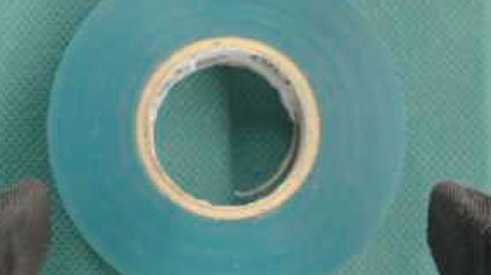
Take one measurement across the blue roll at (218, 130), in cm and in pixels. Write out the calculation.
True span ≈ 7.1 cm
Edge pixels: (49, 130), (403, 130)
Span in pixels = 403 - 49 = 354 px
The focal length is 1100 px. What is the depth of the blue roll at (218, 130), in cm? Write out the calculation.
Depth = focal length · true span / span in pixels = 1100 · 7.1 / 354 = 22.1 cm
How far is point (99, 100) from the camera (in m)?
0.218
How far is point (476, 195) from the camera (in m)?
0.153
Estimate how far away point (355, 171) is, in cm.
21.9
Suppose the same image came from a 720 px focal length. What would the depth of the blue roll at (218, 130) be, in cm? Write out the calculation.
Depth = focal length · true span / span in pixels = 720 · 7.1 / 354 = 14.4 cm
